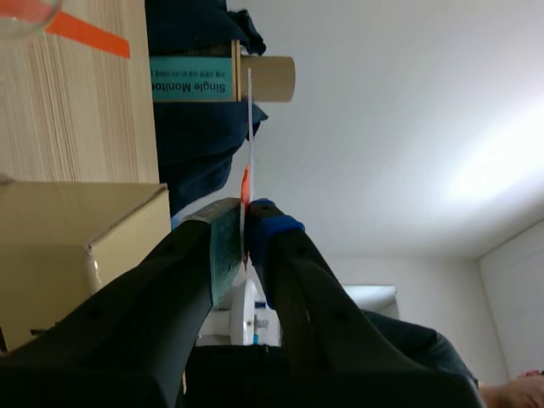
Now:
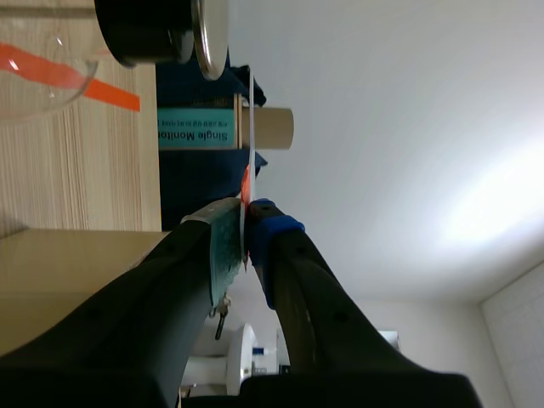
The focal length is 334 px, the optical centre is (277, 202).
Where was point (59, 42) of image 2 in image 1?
out of view
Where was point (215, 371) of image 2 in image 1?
[219, 323]
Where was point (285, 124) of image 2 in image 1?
[286, 74]
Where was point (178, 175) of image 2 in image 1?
[174, 129]
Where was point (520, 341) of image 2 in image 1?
[513, 295]
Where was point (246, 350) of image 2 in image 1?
[249, 304]
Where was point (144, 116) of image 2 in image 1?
[135, 63]
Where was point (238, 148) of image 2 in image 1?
[237, 100]
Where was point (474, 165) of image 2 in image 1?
[482, 121]
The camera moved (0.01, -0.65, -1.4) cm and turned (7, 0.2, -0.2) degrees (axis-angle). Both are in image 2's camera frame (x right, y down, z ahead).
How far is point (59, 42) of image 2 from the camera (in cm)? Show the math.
In image 1: out of view, so can't triangulate
Estimated depth: about 12.6 cm
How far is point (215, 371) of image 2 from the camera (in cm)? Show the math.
In image 1: (219, 323)
Lens distortion: small
Without the rotation = (219, 323) rotated by (-7, -0.2, 0.2) degrees = (214, 371)
Shift in x = 214 - 215 = -1 px, too small to triangulate
Estimated depth: about 221.3 cm
